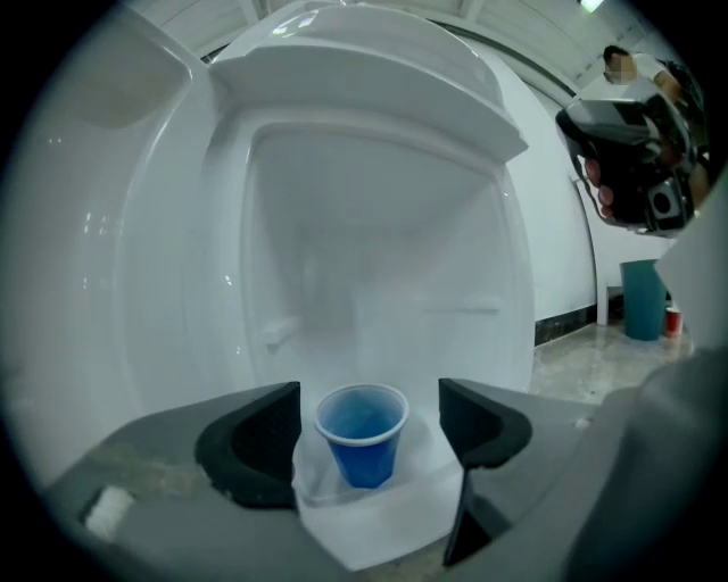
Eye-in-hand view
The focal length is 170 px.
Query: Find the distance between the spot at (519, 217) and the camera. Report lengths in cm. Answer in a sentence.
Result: The estimated depth of the spot at (519, 217) from the camera is 38.8 centimeters.
